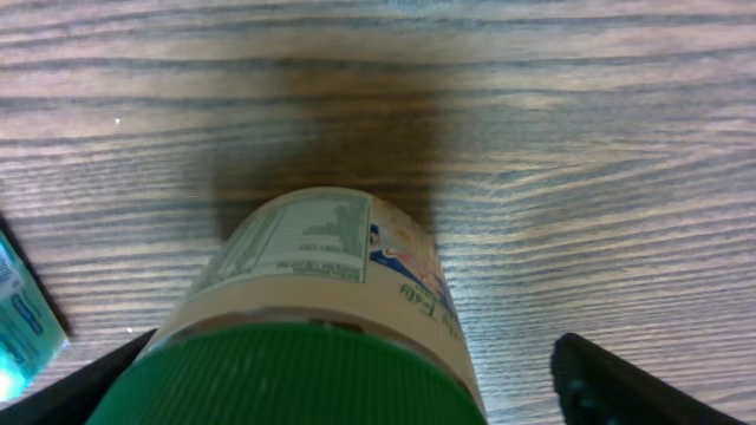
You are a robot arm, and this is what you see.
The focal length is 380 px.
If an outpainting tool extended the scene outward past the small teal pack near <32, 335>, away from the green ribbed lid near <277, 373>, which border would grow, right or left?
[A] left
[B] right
[A] left
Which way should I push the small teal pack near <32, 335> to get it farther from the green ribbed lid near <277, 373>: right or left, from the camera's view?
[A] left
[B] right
[A] left
